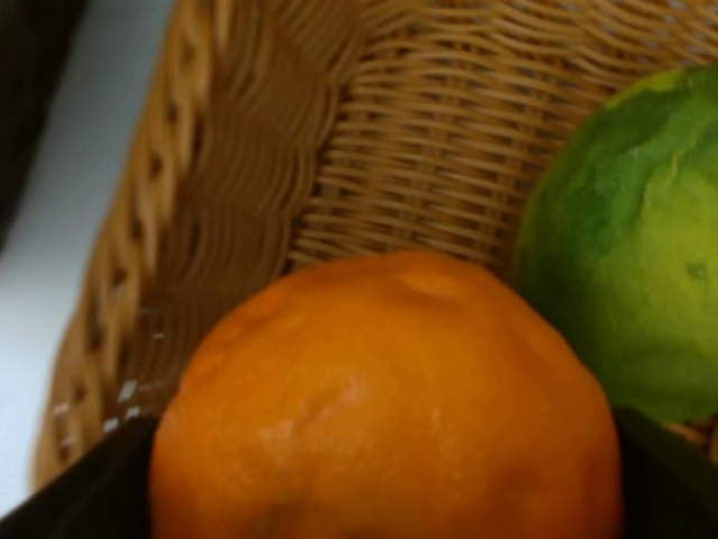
[request] Report the depth value at the basket wall @ column 223, row 223. Answer in mm. Answer in a sentence.
[reply] Measured from the camera, the basket wall @ column 223, row 223 is 173 mm away.
[request] By what amount is the point at column 503, row 134 deeper than the tangerine @ column 383, row 405? Answer in mm. Answer in a sentence.
[reply] Along the optical axis, the point at column 503, row 134 lies beyond the tangerine @ column 383, row 405 by 107 mm.
[request] distance camera the point at column 298, row 18
Answer in mm. Answer in a sentence.
[reply] The camera is separated from the point at column 298, row 18 by 172 mm.
[request] What's the distance to the point at column 599, row 355 from the camera position? Answer in mm. Answer in a sentence.
[reply] Looking through the camera, the point at column 599, row 355 is about 143 mm away.
[request] Which of these is closer to the viewer: the point at column 224, row 221 or the point at column 661, row 476? Answer in a sentence.
[reply] Weighing the point at column 224, row 221 against the point at column 661, row 476 for camera distance, the nearer is the point at column 661, row 476.
[request] Ranking the point at column 111, row 45 and the point at column 673, row 295 by distance from the camera, which comes out farther? Answer in a sentence.
[reply] Measured from the camera, the farther of the point at column 111, row 45 and the point at column 673, row 295 is the point at column 111, row 45.
